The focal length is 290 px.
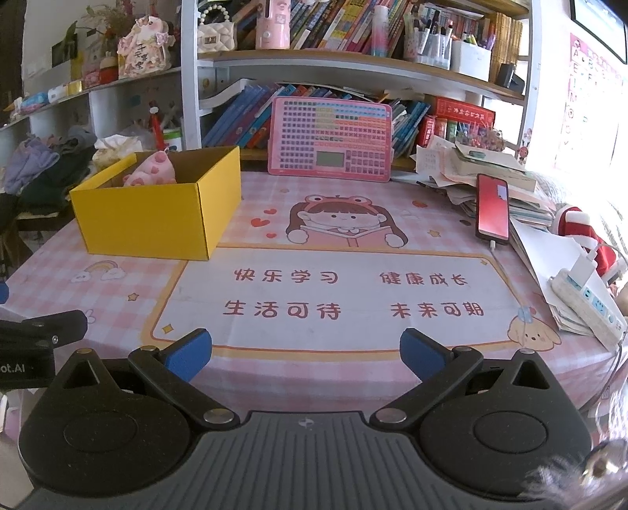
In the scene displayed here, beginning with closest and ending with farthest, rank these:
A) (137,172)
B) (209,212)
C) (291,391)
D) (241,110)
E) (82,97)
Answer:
(291,391) → (209,212) → (137,172) → (241,110) → (82,97)

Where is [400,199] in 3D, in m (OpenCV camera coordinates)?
(0.218, -0.141, 0.633)

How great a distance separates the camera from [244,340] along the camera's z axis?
0.29m

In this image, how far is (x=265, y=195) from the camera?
2.009 feet

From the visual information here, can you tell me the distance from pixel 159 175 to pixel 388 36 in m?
0.65

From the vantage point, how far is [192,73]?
598mm

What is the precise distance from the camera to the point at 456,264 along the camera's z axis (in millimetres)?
427

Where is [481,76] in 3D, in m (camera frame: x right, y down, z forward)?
(0.466, -0.488, 0.552)

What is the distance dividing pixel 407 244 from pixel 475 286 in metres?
0.14

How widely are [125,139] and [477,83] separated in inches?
36.71

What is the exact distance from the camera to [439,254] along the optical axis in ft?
1.47

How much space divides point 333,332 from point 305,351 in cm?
4.0

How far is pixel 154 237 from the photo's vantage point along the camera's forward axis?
38.4 centimetres

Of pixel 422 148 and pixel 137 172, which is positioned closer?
pixel 137 172

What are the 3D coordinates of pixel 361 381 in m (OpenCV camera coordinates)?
(0.054, 0.114, 0.259)

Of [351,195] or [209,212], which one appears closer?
[209,212]

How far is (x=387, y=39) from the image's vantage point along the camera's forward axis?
0.57 m

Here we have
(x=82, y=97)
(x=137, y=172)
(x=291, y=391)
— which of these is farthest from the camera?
(x=82, y=97)

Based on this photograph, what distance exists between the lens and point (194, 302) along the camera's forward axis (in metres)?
0.34

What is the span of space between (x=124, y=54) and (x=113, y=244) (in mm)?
592

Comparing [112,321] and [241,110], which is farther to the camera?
[241,110]

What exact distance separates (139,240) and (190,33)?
1.852 ft

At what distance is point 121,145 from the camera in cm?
58.9
